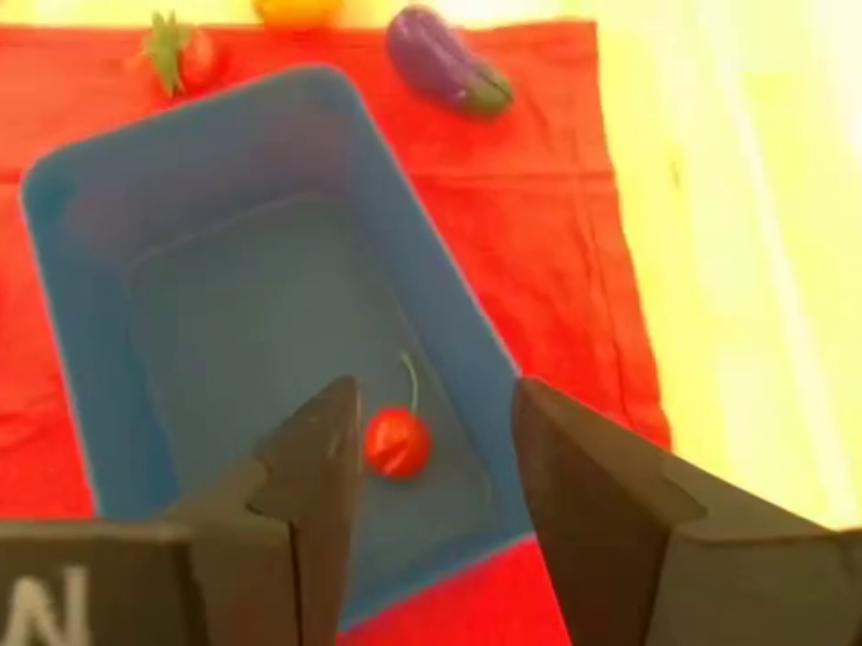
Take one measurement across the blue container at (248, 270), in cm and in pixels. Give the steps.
Physical size: about 13.1 cm
Opposite edges: (79, 430), (471, 295)
Apparent size = sqrt((471 - 79)^2 + (430 - 295)^2) = 415 px
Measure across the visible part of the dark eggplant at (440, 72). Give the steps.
Physical size: about 2.9 cm
Opposite edges: (422, 92), (465, 46)
Apparent size = sqrt((465 - 422)^2 + (92 - 46)^2) = 63 px
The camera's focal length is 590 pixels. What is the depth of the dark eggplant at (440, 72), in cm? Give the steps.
Depth = focal length * physical size / apparent size = 590 * 2.9 / 63 = 27.2 cm
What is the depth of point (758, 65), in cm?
32.2
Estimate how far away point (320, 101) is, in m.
0.236
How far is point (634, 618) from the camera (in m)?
0.067
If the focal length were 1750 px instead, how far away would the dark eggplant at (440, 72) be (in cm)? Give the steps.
Depth = focal length * physical size / apparent size = 1750 * 2.9 / 63 = 80.6 cm
